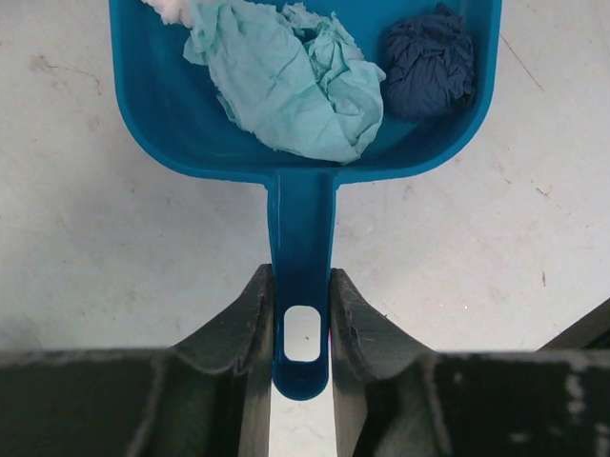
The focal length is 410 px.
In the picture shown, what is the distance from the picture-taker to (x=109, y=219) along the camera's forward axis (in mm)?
212

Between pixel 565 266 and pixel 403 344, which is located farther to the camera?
pixel 565 266

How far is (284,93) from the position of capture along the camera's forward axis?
121 millimetres

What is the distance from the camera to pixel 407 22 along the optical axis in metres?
0.131

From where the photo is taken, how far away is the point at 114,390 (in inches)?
1.37

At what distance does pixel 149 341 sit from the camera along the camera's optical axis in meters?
0.215

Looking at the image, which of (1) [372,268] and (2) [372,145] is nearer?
(2) [372,145]

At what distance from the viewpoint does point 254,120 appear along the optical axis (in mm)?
122

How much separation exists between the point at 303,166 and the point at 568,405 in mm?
113

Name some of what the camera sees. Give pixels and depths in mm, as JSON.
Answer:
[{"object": "navy scrap", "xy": [428, 58], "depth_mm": 127}, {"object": "blue dustpan", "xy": [191, 123], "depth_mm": 142}, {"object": "light blue scrap", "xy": [288, 76], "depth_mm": 121}]

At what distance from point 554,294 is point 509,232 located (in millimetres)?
36

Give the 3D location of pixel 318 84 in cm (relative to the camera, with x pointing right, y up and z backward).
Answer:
(0.4, 4.4, -12.5)

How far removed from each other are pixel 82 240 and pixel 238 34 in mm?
151

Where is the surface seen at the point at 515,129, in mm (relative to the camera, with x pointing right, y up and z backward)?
(96, 45, -184)

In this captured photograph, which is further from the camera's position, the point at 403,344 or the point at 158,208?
the point at 158,208

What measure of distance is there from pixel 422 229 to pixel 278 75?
107 mm

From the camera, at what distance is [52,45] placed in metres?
0.208

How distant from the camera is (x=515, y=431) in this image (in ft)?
0.097
